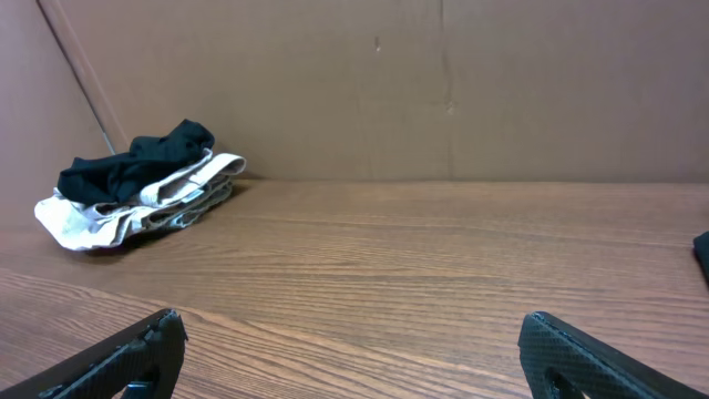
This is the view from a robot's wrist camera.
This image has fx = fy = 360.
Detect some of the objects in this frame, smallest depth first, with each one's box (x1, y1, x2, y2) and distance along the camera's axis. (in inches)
- black cloth: [693, 232, 709, 284], 14.1 in
- black cloth: [58, 120, 215, 205], 22.5 in
- white cloth: [34, 150, 246, 250], 23.8 in

